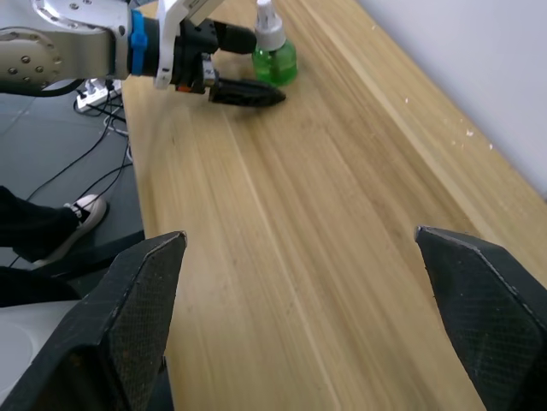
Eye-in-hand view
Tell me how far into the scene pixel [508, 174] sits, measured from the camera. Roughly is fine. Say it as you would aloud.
twenty-six centimetres
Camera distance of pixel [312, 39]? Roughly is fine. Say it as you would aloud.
thirty-eight centimetres
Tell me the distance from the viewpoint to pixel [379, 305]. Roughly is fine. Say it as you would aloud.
twenty-three centimetres
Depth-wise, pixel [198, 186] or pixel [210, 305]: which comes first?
pixel [210, 305]
